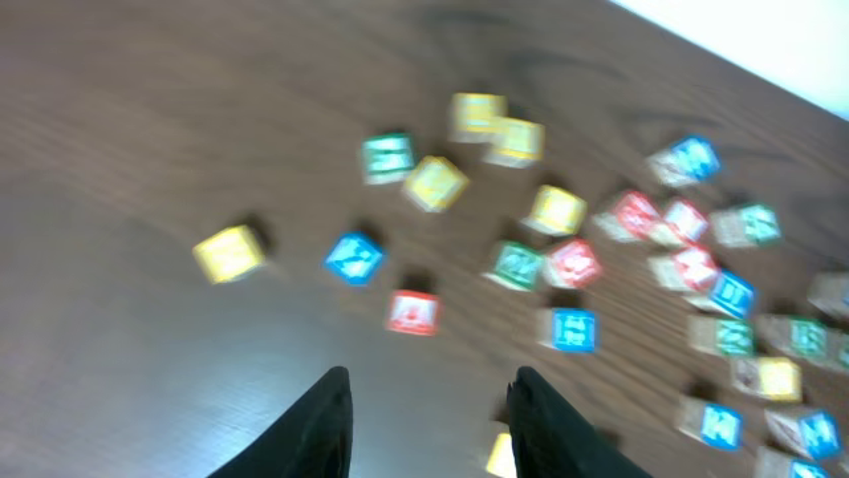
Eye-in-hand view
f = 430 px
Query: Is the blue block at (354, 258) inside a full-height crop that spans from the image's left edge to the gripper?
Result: yes
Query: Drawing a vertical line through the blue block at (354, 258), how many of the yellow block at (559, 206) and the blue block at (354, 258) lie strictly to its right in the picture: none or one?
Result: one
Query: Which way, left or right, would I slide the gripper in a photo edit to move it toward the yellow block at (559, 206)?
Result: right
